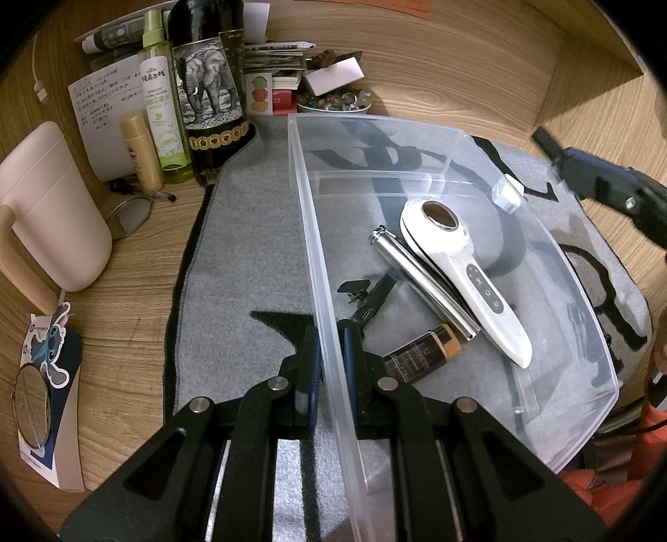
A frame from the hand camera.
Operator: Say the depth of the small dark bottle @ [420, 352].
Robot: About 5.4 inches
Operator: Say how far the small bowl @ [334, 103] is from the dark wine bottle @ [207, 95].
Robot: About 6.8 inches
Operator: What's the camera depth reading for point [266, 54]?
Robot: About 7.7 inches
Operator: how far is the wooden desk @ [125, 292] from the green spray bottle @ [160, 104] in real life
Robot: About 7.3 inches
Operator: Estimate how far from the lens the dark wine bottle @ [207, 95] is.
Robot: About 6.4 inches
Operator: From where the camera stands, is the small bowl @ [334, 103] or the wooden desk @ [125, 292] closer?
Robot: The wooden desk
Operator: What depth does the camera see point [257, 252] at?
Robot: About 7.3 inches
